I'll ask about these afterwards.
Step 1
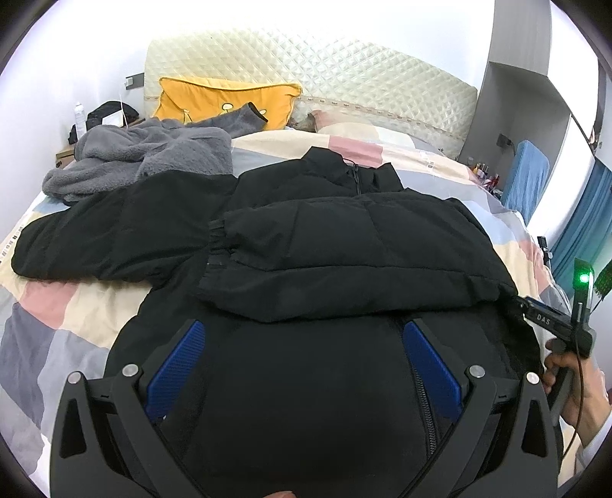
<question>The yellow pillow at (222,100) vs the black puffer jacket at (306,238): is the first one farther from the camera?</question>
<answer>yep</answer>
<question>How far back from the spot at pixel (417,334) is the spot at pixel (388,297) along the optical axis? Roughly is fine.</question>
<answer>12 centimetres</answer>
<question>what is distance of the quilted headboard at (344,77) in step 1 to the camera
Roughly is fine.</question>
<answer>84 centimetres</answer>
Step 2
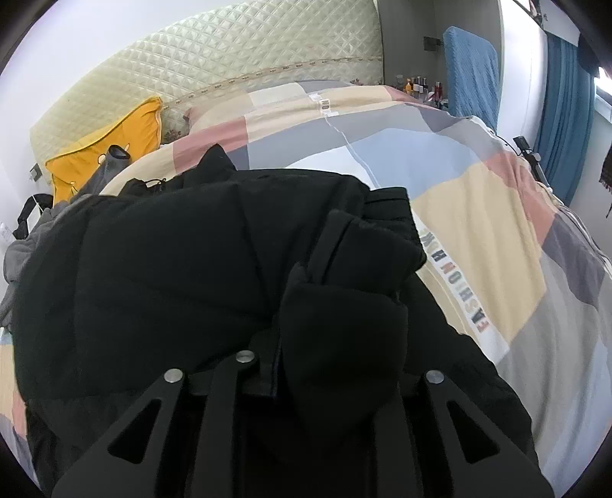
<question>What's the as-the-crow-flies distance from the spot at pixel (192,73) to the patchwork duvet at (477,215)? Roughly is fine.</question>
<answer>99 centimetres</answer>
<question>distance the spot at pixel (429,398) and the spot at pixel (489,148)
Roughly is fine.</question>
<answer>55 centimetres</answer>
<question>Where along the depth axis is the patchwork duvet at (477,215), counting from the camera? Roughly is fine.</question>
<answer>26 centimetres</answer>
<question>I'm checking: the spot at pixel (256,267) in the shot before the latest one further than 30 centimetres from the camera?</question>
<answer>nope</answer>
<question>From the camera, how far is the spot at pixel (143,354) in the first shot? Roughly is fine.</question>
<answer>16 centimetres</answer>
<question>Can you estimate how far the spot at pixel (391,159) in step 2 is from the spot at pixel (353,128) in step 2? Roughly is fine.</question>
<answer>13 centimetres</answer>
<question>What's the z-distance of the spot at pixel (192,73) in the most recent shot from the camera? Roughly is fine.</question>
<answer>63 centimetres</answer>
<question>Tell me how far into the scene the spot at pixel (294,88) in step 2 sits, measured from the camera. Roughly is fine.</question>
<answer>62 centimetres</answer>
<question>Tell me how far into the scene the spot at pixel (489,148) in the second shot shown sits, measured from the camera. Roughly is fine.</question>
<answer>36 centimetres</answer>
